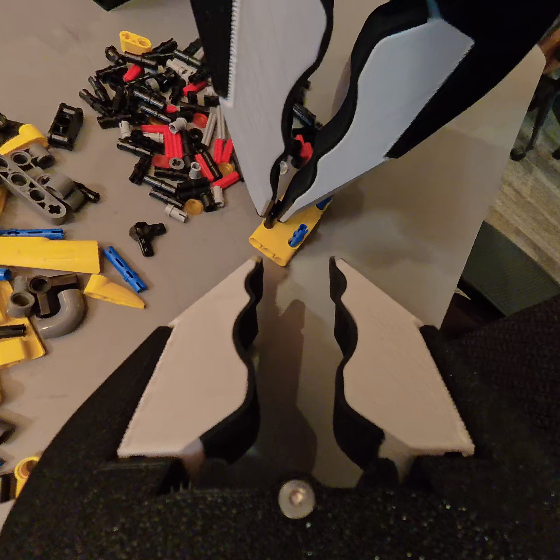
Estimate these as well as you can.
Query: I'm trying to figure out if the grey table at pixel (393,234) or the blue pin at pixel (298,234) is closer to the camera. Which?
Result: The blue pin.
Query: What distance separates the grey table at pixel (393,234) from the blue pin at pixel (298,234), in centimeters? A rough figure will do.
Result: 8 cm.
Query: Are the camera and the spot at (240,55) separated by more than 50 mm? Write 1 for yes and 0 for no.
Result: 1
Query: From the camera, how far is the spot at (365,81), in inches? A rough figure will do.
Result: 4 in.
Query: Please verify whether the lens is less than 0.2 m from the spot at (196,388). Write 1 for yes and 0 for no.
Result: 1
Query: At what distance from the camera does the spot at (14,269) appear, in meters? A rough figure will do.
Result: 0.14 m.
